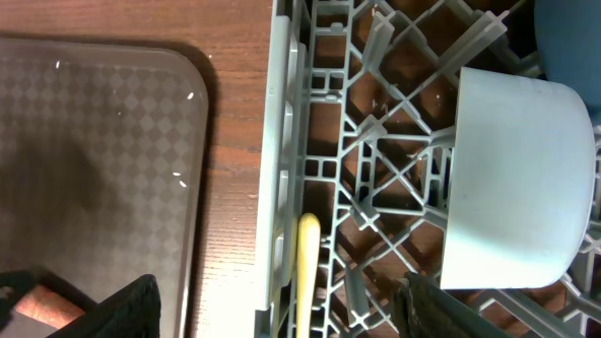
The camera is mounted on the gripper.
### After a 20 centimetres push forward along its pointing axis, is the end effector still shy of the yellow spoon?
no

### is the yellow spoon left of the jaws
no

